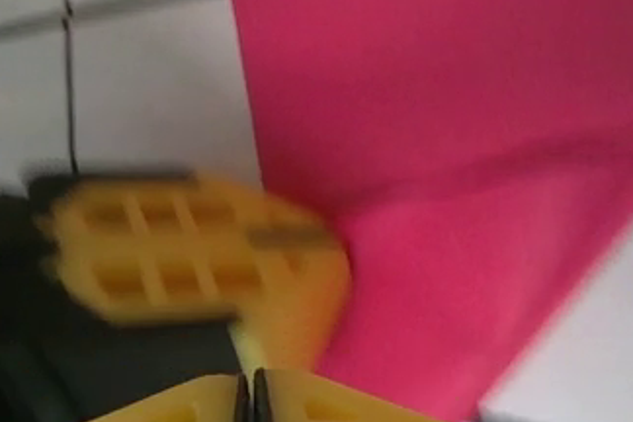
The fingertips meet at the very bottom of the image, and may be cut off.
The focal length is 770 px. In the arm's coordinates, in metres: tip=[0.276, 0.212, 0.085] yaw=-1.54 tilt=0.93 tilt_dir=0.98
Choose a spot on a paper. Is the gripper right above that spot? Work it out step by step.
Paper: pixel (442, 22)
Where the gripper would land: (550, 312)
Offset right in the picture ≈ -0.020 m
Offset up in the picture ≈ 0.057 m
Picture right, in the arm's axes = (cos(yaw), sin(yaw)) = (cos(-1.54), sin(-1.54)) = (0.031, -1.000)
Picture up, in the arm's axes = (-sin(yaw), cos(yaw)) = (1.000, 0.031)
Move = offset right × picture right + offset up × picture up = -0.020 × (0.031, -1.000) + 0.057 × (1.000, 0.031) = (0.056, 0.022) m
Target = tip + move = (0.276, 0.212) + (0.056, 0.022) = (0.332, 0.234) m
Length of the move = √(0.056² + 0.022²) = 0.060 m
Lined up (within 0.02 m)? 0.060 ≥ 0.02, so no
